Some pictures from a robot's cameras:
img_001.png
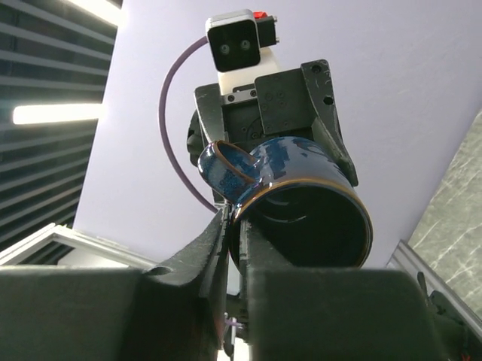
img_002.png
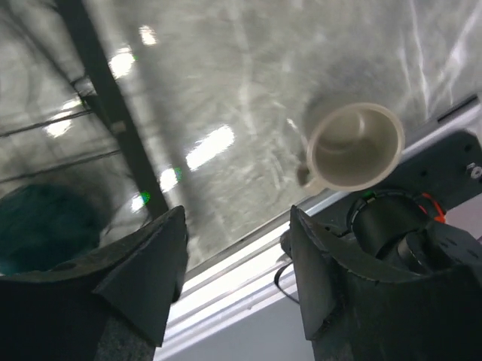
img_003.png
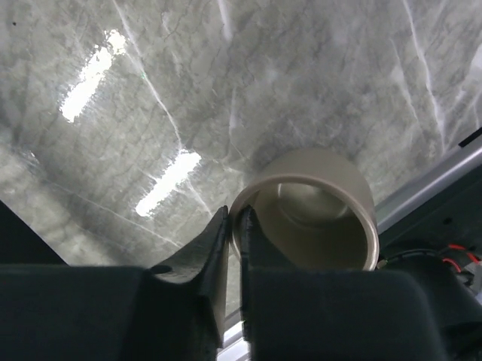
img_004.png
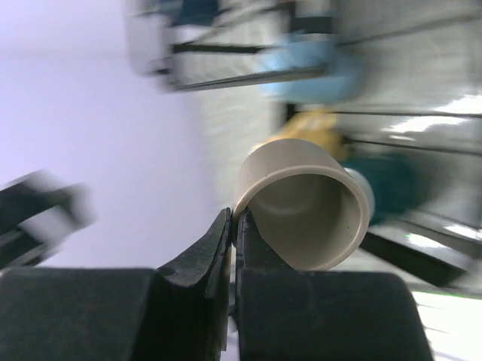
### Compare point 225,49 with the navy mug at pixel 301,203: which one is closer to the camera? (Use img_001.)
navy mug at pixel 301,203

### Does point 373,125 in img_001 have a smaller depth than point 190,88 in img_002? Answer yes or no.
no

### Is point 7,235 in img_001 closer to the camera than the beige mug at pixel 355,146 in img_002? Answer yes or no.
no

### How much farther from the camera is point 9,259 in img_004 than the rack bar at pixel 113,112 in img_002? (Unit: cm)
13.7

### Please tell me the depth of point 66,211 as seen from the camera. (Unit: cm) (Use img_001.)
376.5

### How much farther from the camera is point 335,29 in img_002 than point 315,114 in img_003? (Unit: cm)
5.8

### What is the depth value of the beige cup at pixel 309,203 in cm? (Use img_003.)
18.1

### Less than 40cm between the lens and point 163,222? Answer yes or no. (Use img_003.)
yes

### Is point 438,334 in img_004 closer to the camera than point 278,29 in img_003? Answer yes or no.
no

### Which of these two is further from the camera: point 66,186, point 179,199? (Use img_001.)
point 66,186

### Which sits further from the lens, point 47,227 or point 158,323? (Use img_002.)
point 47,227

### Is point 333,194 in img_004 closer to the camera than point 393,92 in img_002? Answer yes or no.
yes

